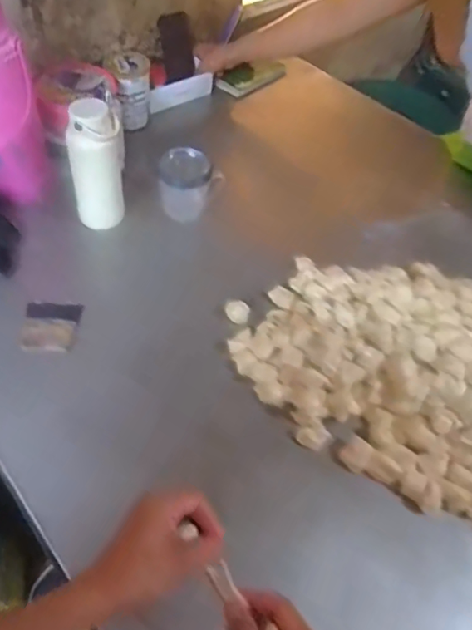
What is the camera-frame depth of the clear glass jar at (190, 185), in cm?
94.4
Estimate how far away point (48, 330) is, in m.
0.834
